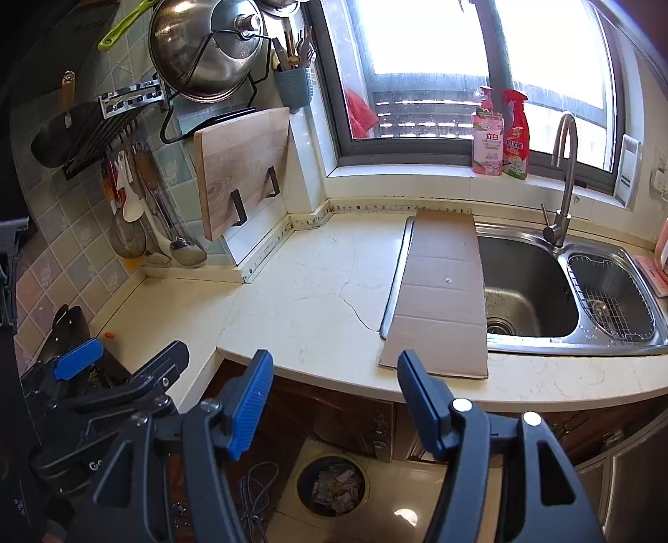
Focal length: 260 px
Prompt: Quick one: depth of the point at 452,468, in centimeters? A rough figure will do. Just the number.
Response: 5

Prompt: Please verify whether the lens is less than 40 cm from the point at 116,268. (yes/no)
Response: no

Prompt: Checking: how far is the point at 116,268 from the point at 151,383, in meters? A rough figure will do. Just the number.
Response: 0.85

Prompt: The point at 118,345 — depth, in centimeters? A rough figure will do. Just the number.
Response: 50

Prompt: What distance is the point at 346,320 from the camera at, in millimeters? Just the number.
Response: 443

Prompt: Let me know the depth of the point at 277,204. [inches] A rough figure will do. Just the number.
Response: 27

